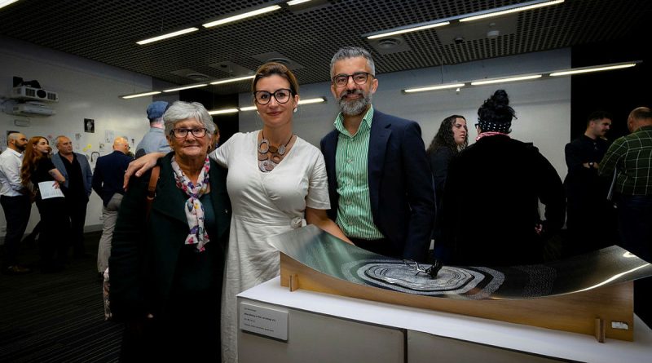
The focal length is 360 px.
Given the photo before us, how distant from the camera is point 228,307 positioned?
1.43 meters

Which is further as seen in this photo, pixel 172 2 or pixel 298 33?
pixel 298 33

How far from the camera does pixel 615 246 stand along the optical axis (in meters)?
0.88

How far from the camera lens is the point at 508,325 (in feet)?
2.30

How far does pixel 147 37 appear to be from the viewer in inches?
181

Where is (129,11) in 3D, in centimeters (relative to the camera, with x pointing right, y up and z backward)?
(-278, 239, -505)

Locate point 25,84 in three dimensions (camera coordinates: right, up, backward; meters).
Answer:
(-5.30, 1.71, -6.31)

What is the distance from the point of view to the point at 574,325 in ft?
2.19

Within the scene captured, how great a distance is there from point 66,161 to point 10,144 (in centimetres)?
76

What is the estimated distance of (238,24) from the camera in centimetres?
535

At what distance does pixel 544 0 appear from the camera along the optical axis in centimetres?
365

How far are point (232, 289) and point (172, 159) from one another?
0.59 m

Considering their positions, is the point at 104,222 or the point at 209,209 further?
the point at 104,222

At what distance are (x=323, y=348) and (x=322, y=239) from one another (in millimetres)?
387

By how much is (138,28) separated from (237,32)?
155cm

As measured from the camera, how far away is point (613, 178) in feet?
11.4

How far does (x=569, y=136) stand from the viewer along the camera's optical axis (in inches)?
264

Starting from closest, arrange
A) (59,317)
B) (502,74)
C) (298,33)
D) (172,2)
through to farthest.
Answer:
(59,317), (172,2), (298,33), (502,74)

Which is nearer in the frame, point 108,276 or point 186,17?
point 108,276

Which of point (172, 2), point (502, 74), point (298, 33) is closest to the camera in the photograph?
point (172, 2)

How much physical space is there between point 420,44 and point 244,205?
5895 millimetres

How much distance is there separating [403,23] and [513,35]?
81.3 inches

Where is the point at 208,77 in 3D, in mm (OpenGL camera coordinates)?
(-2719, 2408, -8266)
